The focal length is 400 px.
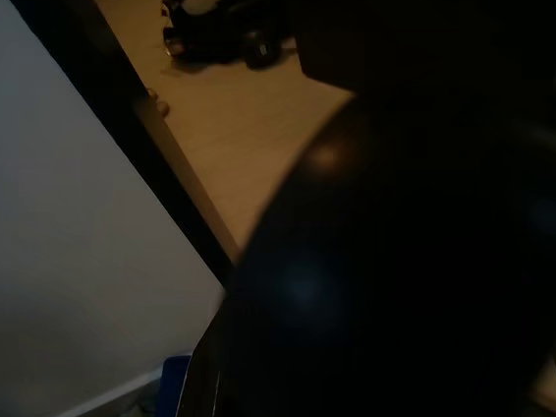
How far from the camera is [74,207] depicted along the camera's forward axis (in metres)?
0.419

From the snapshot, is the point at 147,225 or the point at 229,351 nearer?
the point at 229,351

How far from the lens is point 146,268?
1.711ft

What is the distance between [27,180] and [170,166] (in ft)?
0.448

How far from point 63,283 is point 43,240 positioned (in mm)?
78

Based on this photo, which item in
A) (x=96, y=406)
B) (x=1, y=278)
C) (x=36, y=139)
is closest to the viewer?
(x=36, y=139)

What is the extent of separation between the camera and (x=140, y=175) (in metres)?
0.418

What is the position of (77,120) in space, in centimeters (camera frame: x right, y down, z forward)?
(-18.5, -8.1, 35.9)

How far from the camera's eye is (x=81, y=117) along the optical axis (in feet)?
1.176

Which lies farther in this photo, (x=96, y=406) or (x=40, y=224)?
(x=96, y=406)

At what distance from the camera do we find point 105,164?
0.400 meters

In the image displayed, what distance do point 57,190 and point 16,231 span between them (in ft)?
0.220

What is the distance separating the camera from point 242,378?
81 millimetres

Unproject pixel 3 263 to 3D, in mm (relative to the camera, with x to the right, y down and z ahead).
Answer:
(-303, 60, 432)

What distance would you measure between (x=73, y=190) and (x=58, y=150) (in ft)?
0.164

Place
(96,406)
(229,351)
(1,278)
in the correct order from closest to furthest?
(229,351) < (1,278) < (96,406)

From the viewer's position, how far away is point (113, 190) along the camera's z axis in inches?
16.68

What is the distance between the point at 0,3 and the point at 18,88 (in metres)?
0.066

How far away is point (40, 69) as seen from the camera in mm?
319

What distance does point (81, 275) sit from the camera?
485 millimetres

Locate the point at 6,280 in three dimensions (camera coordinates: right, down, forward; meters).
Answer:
(-0.312, 0.083, 0.449)

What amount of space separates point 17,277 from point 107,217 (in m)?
0.129

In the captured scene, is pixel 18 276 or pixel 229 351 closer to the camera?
pixel 229 351
